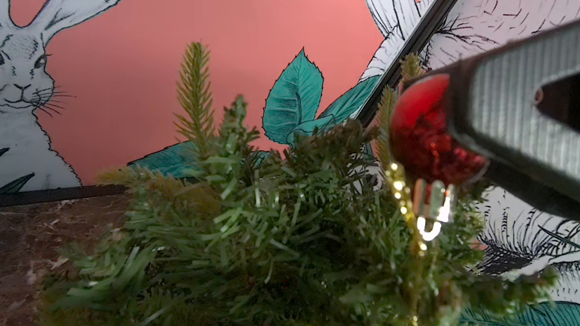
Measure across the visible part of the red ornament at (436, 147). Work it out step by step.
Real size ≈ 2.5 cm
Opposite edges: (408, 88), (453, 184)
Apparent size = √((453 - 408)² + (184 - 88)²) = 106 px
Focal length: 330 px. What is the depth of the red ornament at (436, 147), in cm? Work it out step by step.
Depth = focal length × real size / apparent size = 330 × 2.5 / 106 = 7.8 cm
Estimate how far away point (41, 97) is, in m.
0.392
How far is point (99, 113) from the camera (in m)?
0.449
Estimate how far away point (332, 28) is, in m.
0.632
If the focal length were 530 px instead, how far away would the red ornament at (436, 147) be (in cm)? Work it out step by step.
Depth = focal length × real size / apparent size = 530 × 2.5 / 106 = 12.5 cm
